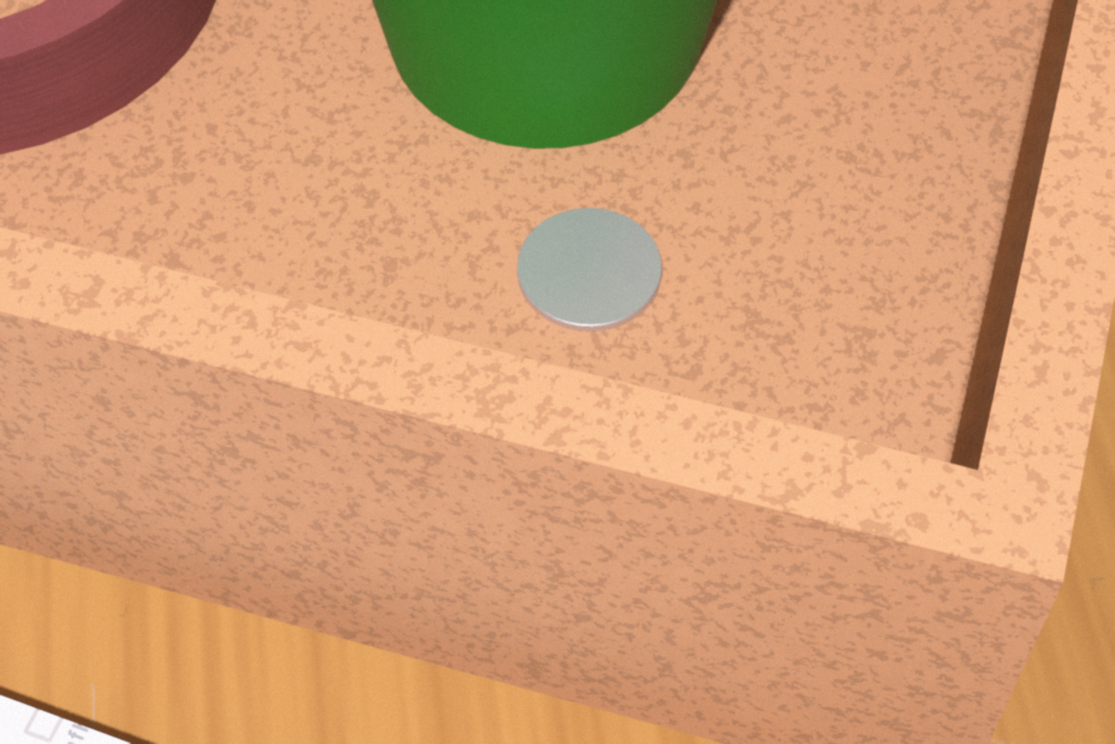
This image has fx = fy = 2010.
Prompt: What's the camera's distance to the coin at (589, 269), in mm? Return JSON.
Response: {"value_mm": 347}

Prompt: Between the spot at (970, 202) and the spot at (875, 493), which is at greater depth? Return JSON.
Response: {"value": "spot at (970, 202)"}

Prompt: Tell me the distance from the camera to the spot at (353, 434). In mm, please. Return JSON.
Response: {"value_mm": 258}

